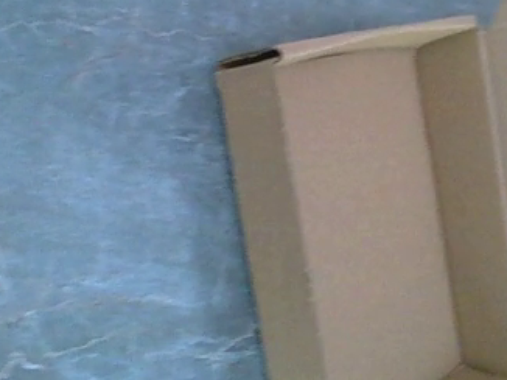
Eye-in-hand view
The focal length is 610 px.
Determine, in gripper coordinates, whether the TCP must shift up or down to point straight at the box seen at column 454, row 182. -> You'd move down.
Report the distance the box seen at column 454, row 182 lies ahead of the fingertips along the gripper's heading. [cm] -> 22.7 centimetres along the approach axis.
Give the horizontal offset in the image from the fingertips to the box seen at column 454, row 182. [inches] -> I'd say 5.0 inches to the right.
